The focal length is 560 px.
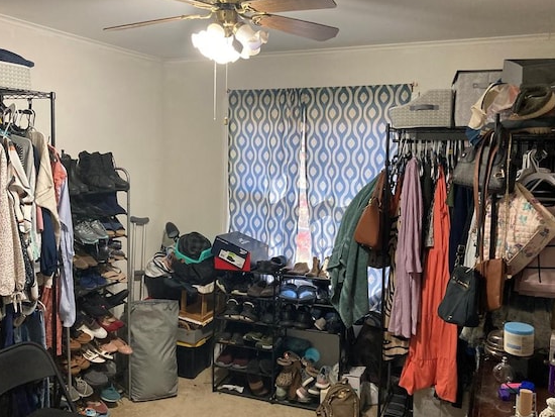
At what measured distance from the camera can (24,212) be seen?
2531 mm

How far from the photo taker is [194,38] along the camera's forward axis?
226cm

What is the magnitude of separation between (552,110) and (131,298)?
2.81m

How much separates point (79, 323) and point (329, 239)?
179 centimetres

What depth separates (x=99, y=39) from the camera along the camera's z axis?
3.68 metres

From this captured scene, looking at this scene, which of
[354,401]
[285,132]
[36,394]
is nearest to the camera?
[36,394]

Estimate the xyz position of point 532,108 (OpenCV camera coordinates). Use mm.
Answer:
(951, -373, 2084)

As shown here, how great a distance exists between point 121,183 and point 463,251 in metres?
2.08

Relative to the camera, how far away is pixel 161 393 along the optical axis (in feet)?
12.2

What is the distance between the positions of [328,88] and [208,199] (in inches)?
50.9

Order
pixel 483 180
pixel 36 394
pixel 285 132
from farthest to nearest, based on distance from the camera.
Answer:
pixel 285 132
pixel 36 394
pixel 483 180

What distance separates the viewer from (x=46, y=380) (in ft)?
9.31

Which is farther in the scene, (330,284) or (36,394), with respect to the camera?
(330,284)

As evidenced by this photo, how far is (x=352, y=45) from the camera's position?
12.5ft

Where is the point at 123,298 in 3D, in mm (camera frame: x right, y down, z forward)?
(-1008, 588, 3631)

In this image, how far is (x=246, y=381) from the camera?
12.9 feet

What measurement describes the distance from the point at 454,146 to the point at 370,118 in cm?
77

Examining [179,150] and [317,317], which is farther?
[179,150]

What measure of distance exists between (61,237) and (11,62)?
88 cm

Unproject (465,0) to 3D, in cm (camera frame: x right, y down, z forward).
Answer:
(89, -98, 263)

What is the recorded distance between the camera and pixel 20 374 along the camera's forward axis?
248 cm

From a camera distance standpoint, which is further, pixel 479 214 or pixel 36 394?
pixel 36 394

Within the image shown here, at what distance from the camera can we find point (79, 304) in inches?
133
